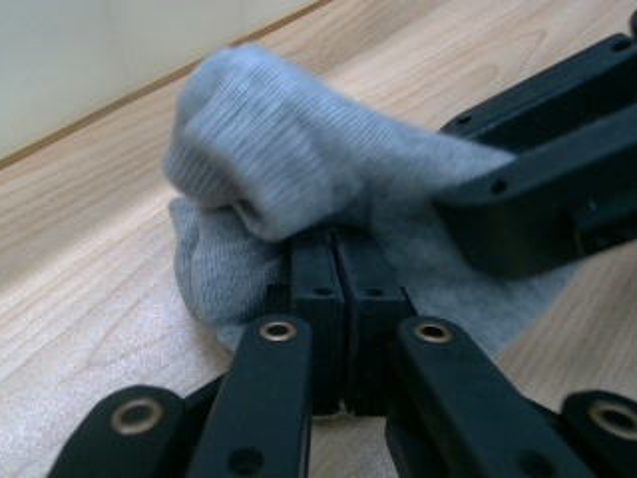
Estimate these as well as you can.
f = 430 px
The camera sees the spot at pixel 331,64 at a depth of 7 inches.
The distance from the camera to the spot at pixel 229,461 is 2 inches.
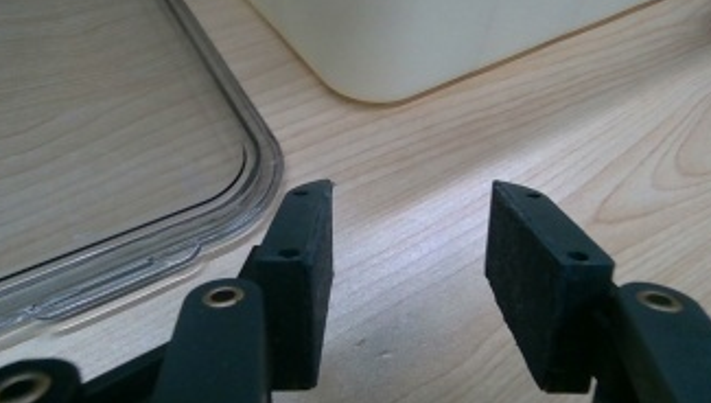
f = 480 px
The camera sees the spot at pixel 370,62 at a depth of 6 inches.
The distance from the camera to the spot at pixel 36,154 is 6 inches.
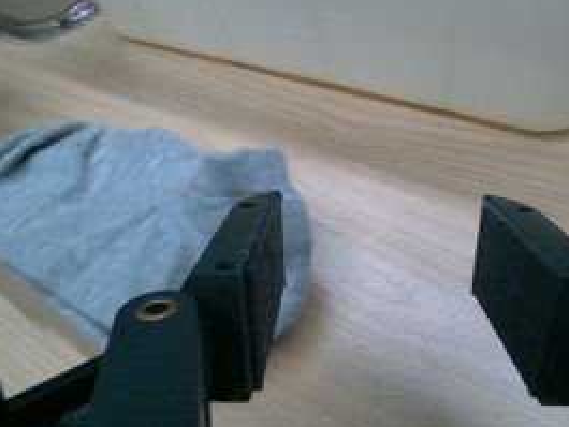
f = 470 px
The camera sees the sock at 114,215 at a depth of 7 inches.
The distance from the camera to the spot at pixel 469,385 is 5 inches.
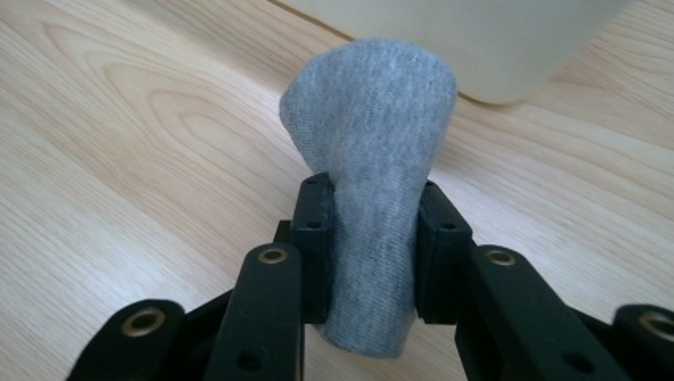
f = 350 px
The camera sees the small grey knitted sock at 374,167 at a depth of 3 inches.
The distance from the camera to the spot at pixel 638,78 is 7 inches.
